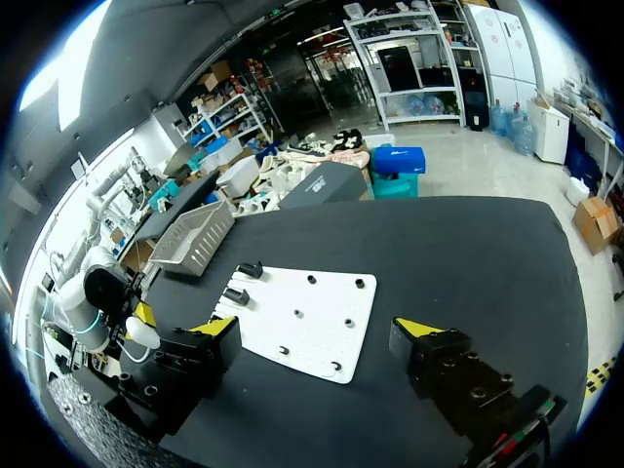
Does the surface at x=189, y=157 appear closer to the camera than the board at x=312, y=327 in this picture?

no

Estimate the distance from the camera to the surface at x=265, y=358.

about 27.4 cm

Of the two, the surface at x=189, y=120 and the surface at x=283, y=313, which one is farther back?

the surface at x=189, y=120

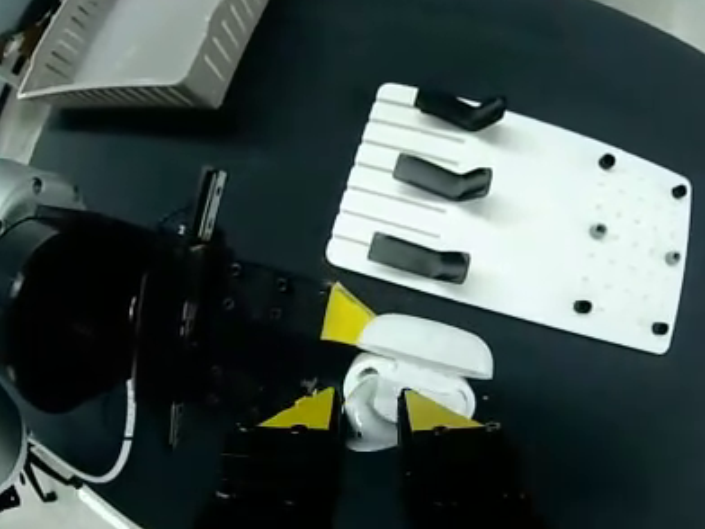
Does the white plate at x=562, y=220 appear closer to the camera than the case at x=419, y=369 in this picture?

no

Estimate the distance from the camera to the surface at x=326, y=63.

about 31.8 cm

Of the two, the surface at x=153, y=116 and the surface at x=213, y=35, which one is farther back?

the surface at x=153, y=116

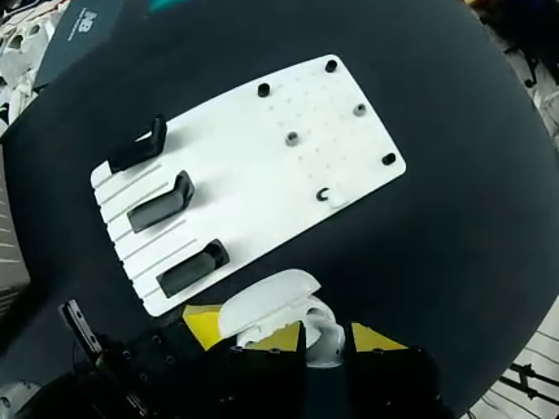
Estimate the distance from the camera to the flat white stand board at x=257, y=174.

about 25.1 cm

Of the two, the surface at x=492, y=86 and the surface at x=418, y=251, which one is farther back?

the surface at x=492, y=86

